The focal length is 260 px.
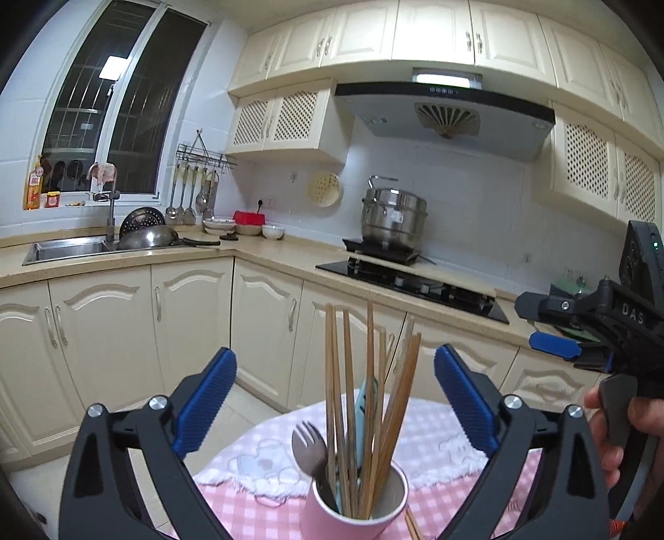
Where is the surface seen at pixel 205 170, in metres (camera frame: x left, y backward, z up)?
(0.827, -1.380, 0.684)

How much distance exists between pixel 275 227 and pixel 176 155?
0.83 m

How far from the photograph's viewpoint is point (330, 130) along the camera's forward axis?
118.2 centimetres

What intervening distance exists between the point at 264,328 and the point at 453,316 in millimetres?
791

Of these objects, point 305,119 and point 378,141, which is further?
point 378,141

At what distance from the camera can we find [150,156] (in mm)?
1085

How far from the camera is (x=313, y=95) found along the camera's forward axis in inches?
43.64

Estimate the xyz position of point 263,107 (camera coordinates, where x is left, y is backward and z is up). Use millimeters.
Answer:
(439, -1276, 1051)

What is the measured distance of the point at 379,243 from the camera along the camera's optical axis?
1048mm

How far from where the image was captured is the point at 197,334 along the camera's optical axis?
3.407ft

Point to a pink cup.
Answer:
[351, 529]

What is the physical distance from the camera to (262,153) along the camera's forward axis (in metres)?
1.37

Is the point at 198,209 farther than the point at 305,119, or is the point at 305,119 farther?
the point at 198,209

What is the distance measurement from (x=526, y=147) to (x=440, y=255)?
72.9 cm

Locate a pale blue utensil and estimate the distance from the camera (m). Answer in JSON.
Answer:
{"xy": [360, 417], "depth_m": 0.198}

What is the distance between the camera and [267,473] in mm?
234

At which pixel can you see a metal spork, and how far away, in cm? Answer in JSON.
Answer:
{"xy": [309, 450], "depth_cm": 15.5}

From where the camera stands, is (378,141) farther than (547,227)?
Yes

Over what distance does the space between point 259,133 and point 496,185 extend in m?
1.36

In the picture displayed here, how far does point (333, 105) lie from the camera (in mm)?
1126
